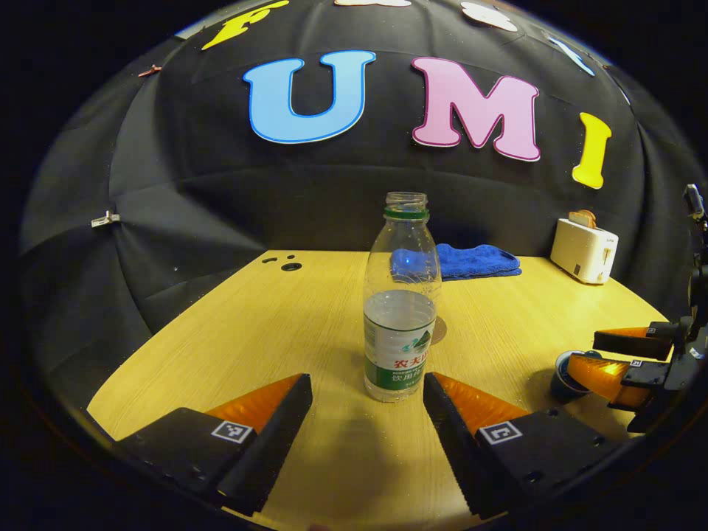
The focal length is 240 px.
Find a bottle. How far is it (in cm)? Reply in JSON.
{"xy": [403, 271], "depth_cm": 16.2}
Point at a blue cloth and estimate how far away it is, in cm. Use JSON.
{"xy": [479, 262], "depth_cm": 53.3}
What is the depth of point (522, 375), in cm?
22.7
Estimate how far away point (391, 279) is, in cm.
16.5
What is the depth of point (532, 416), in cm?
6.8
